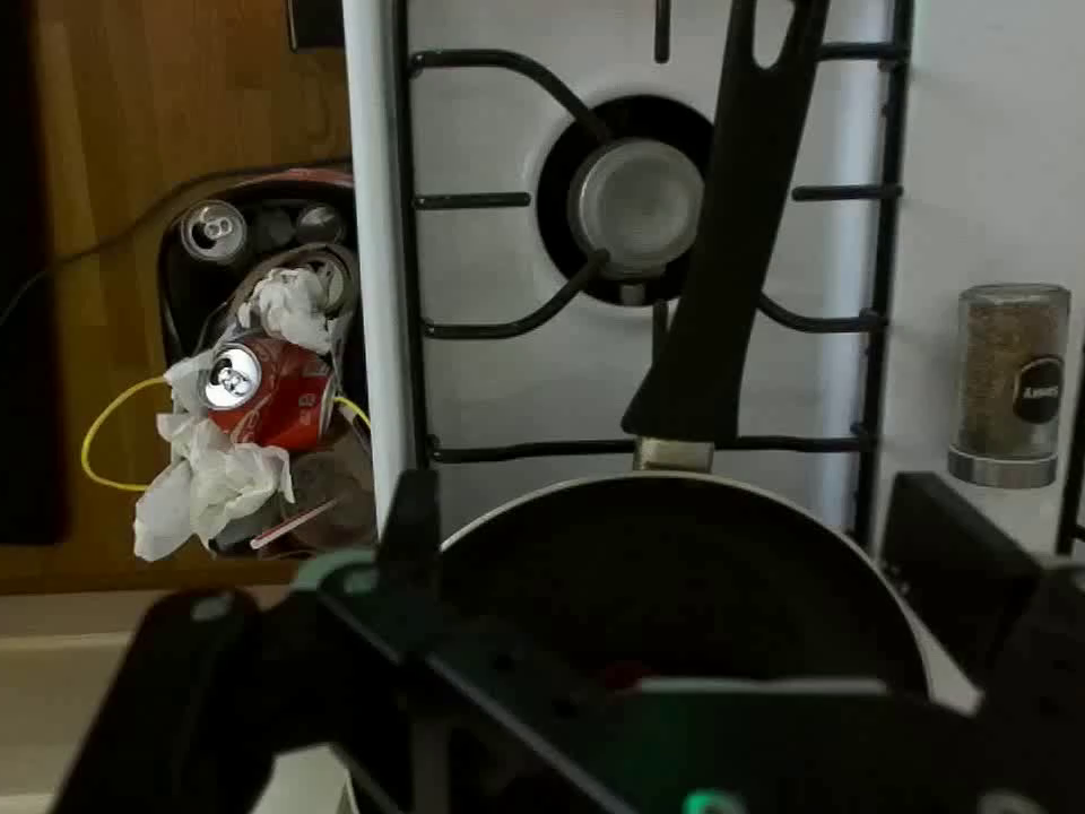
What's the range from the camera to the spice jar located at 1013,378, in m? About 0.368 metres
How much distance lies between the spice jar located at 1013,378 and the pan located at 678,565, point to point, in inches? About 6.7 inches
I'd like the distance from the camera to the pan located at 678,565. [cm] About 38.6 centimetres
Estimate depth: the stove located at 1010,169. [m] About 0.384 metres
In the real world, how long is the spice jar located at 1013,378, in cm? About 9.4 centimetres
